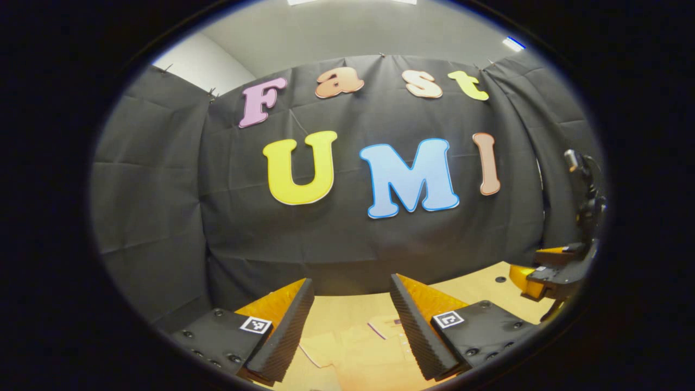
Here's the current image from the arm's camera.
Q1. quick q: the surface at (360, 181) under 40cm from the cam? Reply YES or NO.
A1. NO

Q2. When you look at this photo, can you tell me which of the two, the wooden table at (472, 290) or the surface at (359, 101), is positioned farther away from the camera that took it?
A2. surface at (359, 101)

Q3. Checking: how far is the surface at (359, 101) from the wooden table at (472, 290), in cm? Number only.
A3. 123

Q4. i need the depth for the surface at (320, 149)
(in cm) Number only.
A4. 83

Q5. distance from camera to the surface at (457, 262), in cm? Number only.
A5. 65

